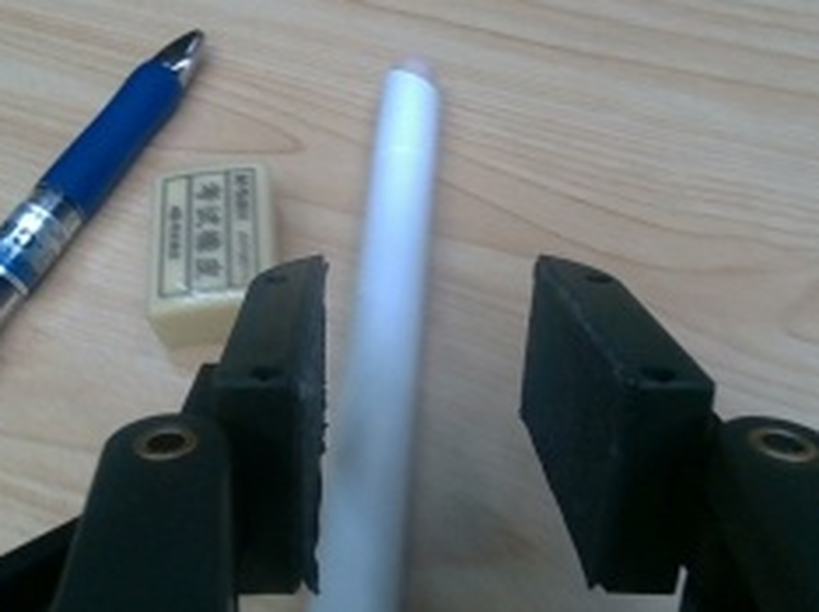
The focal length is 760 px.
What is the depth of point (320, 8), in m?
0.189
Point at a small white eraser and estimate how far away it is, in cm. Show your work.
Location: (211, 201)
Edge pixels: (155, 257), (274, 257)
Span in the image = 274 - 155 = 119 px
Real span ≈ 2.1 cm
Distance = focal length × real span / span in the image = 760 × 2.1 / 119 = 13.4 cm
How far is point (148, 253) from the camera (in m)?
0.137
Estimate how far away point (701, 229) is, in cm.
14.6
